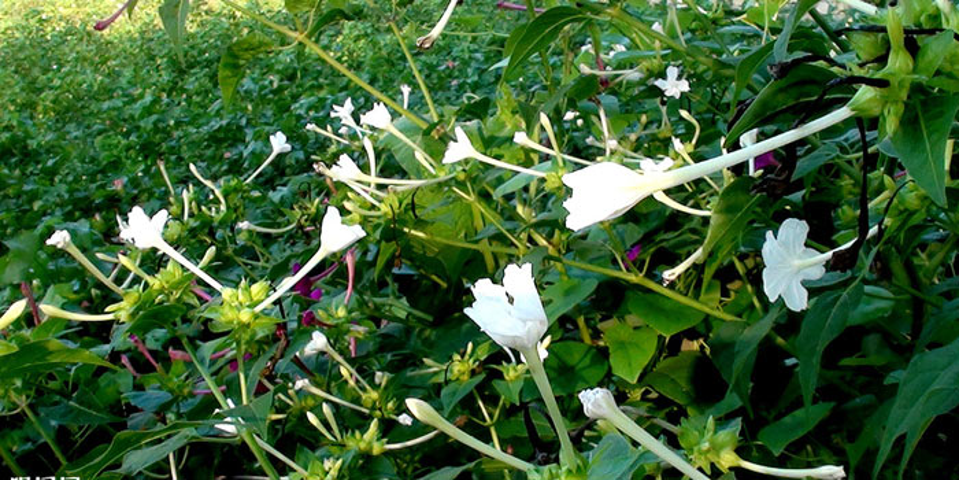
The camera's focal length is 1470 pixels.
The camera is separated from the light green leaf at pixel 822,332 by 312 mm.
Looking through the camera, the white trumpet-shaped flower at pixel 604,192 is about 259 mm away.
